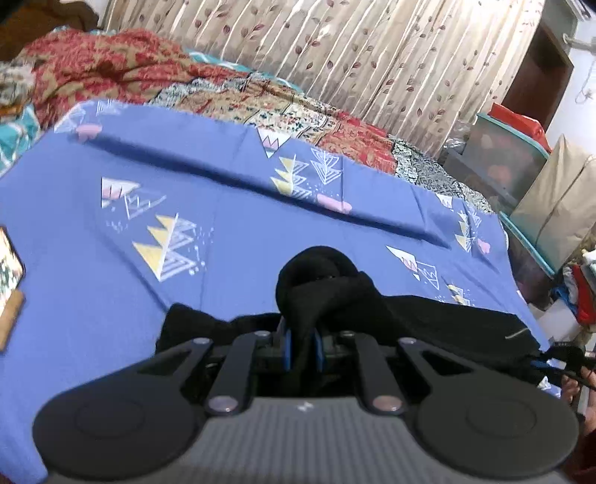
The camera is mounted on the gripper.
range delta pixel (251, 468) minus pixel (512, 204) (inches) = -35
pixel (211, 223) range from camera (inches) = 17
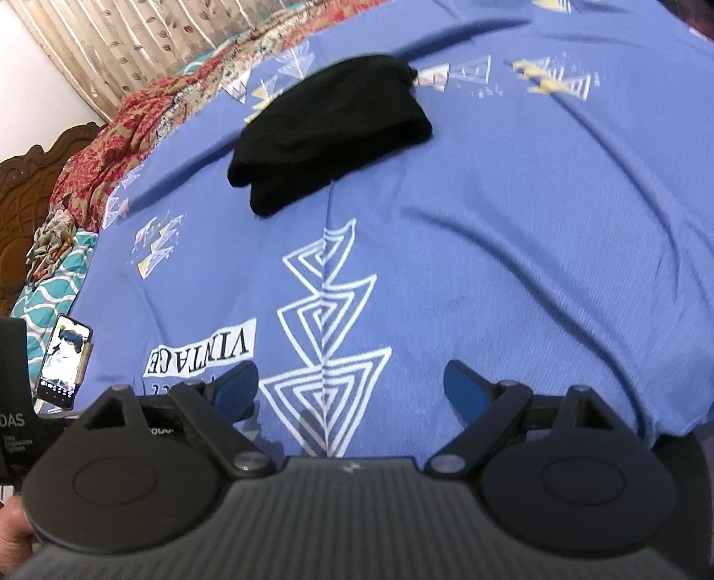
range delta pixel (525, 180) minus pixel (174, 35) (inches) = -27
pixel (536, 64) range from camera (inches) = 11
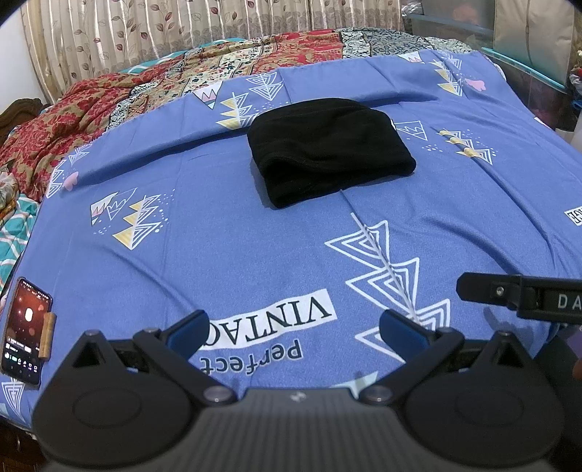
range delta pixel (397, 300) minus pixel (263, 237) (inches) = -3
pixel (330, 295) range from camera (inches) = 10
